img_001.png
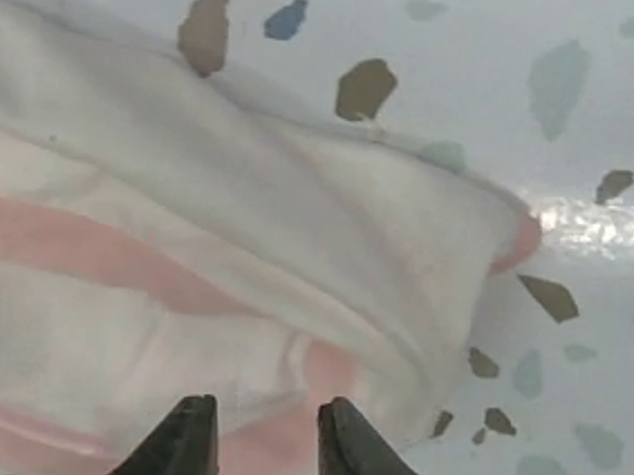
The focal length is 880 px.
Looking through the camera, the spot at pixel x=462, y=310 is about 218mm away.
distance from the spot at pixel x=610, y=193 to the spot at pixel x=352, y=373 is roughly 75mm
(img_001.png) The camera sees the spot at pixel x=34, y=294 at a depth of 224mm.
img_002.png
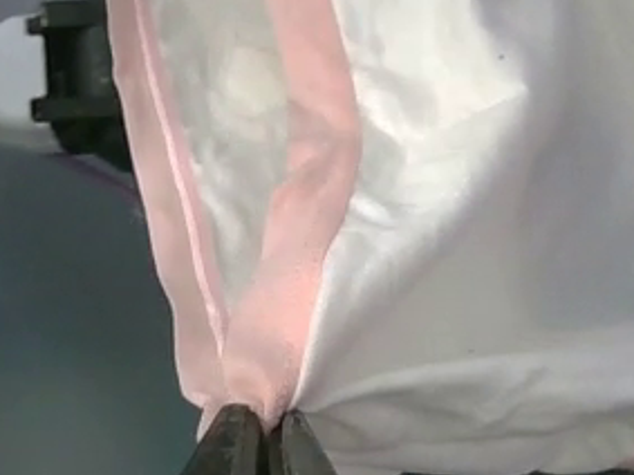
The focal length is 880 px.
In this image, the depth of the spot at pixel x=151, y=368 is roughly 625mm.
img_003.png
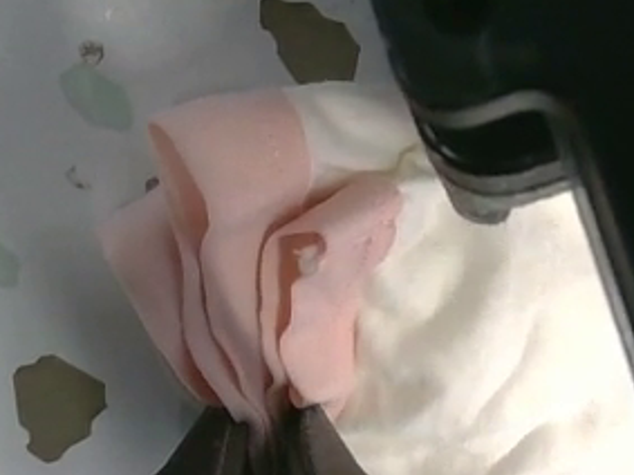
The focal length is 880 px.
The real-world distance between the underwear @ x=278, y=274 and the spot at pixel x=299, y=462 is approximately 28mm.
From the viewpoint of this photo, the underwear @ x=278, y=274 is 127mm away.
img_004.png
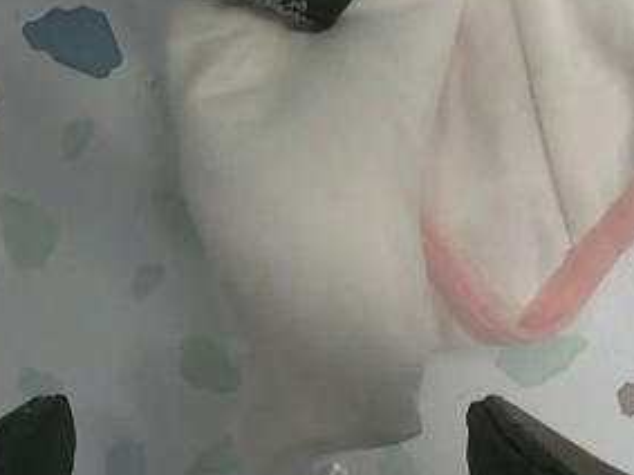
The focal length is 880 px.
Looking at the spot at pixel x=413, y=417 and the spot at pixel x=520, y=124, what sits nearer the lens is the spot at pixel x=413, y=417.
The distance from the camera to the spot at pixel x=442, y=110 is 184mm.
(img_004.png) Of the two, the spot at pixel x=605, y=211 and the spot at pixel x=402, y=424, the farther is the spot at pixel x=605, y=211.
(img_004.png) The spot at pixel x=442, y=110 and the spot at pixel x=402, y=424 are 67mm apart.
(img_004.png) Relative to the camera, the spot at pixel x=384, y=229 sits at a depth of 148mm.
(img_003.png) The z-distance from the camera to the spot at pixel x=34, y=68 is 121mm.
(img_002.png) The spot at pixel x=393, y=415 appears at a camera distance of 153mm.
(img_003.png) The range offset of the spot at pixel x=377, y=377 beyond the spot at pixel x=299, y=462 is 27mm.
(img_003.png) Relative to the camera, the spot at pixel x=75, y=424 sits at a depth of 142mm.
